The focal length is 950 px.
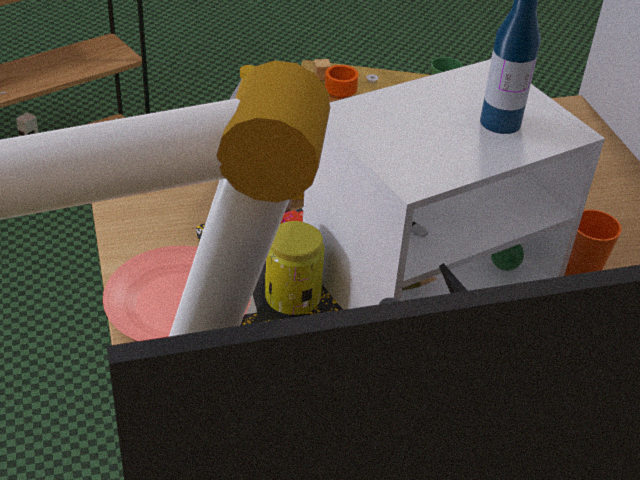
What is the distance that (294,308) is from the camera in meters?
1.45

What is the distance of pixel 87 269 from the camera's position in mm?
2728

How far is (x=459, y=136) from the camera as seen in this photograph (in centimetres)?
134.4

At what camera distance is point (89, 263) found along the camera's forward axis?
274.8 cm

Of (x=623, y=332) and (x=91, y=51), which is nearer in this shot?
(x=623, y=332)

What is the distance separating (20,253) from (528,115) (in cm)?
181.7

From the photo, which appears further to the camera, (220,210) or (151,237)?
(151,237)

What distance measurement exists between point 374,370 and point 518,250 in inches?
28.56

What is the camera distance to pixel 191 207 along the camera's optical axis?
1.66 metres

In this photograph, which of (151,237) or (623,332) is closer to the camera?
(623,332)

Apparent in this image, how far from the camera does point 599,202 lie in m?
1.73

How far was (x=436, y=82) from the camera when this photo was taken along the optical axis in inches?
57.23

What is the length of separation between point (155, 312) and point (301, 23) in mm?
2683

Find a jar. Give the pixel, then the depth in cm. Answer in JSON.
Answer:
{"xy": [295, 268], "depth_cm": 139.7}

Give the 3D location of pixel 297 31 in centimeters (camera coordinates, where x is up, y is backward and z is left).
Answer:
(84.9, -387.7, 9.2)

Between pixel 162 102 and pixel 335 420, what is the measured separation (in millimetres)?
2680

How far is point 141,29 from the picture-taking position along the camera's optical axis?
9.582 feet

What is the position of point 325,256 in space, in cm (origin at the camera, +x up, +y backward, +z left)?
(-2.6, -148.0, -0.9)
